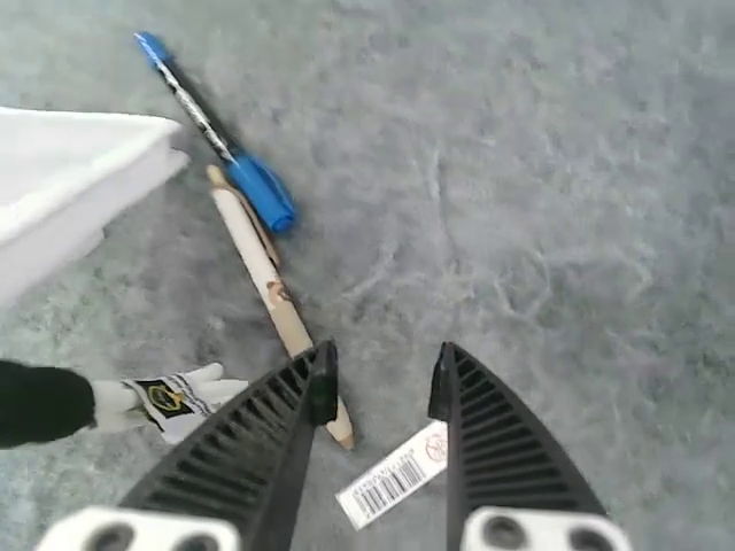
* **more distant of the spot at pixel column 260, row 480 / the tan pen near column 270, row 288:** the tan pen near column 270, row 288
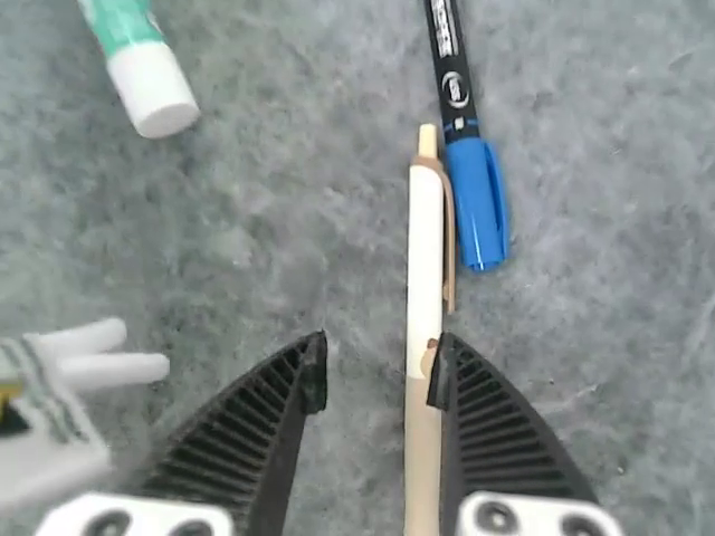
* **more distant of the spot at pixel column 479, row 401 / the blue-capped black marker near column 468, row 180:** the blue-capped black marker near column 468, row 180
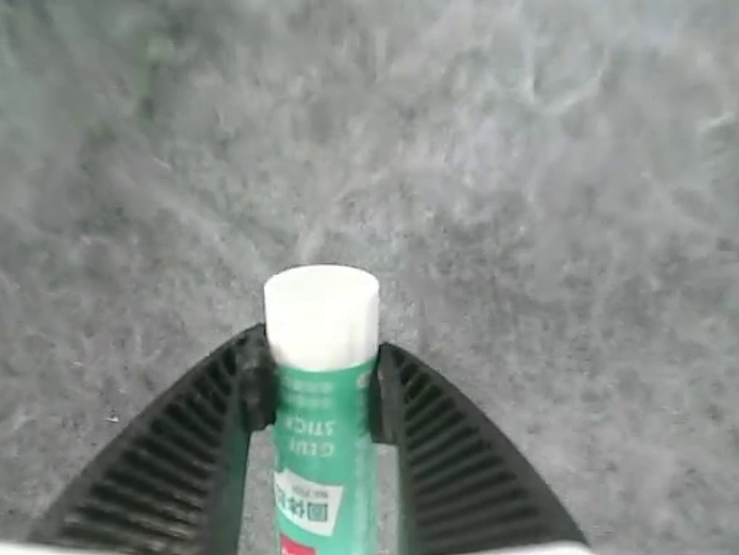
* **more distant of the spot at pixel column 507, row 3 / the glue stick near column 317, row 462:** the spot at pixel column 507, row 3
